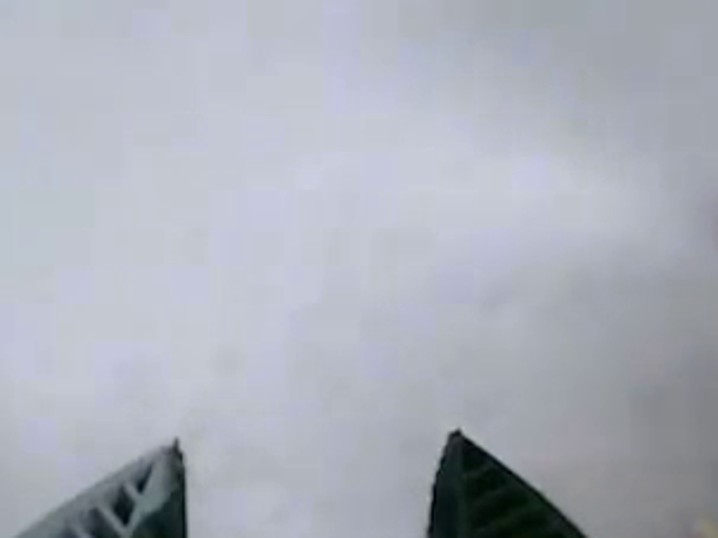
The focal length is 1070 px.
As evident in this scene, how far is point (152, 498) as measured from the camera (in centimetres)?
11.9

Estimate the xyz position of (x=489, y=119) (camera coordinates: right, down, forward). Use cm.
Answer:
(3.2, -3.7, 27.3)

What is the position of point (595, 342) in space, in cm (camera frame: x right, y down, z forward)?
(5.0, 1.6, 23.5)

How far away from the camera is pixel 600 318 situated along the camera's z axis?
23.8 centimetres

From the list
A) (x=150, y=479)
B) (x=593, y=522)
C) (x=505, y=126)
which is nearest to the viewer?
(x=150, y=479)

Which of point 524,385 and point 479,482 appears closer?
point 479,482

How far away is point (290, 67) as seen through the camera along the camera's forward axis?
0.285 meters

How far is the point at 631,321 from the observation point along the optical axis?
238 millimetres

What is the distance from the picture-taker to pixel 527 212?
0.838ft

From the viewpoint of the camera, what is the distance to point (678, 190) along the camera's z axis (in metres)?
0.258

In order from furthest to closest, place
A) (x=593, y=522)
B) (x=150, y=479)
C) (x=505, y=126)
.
1. (x=505, y=126)
2. (x=593, y=522)
3. (x=150, y=479)

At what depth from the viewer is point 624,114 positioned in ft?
0.895

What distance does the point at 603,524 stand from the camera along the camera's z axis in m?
0.211

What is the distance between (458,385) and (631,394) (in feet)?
0.114

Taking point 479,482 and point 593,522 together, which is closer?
point 479,482

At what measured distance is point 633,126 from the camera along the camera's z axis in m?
0.270

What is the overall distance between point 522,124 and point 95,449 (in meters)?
0.131

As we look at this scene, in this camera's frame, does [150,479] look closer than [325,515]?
Yes

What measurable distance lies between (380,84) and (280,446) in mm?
107

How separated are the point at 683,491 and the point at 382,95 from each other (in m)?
0.122

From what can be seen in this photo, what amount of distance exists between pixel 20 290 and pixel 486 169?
0.115 meters

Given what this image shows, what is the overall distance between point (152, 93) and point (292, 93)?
37 millimetres

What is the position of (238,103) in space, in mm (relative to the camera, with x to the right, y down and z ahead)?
(-32, -43, 278)
